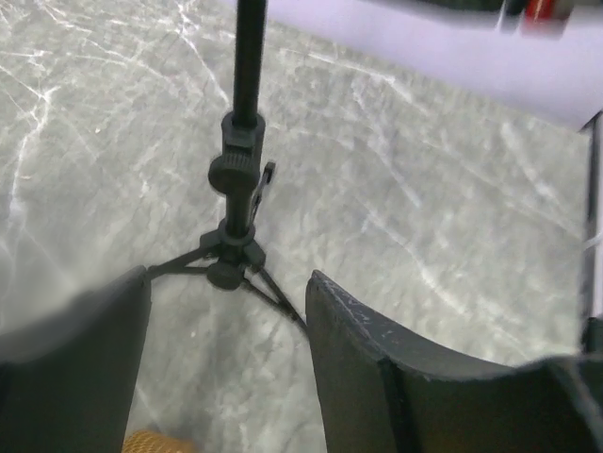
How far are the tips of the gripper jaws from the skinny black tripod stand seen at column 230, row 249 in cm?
9.1
